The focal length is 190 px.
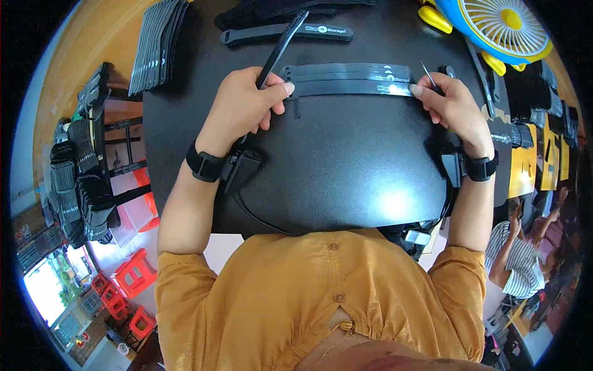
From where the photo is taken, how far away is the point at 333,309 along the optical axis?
0.190 metres

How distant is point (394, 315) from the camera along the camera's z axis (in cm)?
16.4

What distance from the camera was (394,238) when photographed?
475 millimetres

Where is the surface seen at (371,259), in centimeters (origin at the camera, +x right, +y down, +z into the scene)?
(9.5, 9.3, 23.0)

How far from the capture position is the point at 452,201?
0.835ft

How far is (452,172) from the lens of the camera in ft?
0.718

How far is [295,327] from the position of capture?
16.7 cm

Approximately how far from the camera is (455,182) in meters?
0.225

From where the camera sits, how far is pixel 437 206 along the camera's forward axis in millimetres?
271

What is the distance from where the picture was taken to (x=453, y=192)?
0.249 metres

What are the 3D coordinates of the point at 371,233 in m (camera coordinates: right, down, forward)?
(0.152, 0.091, 0.380)
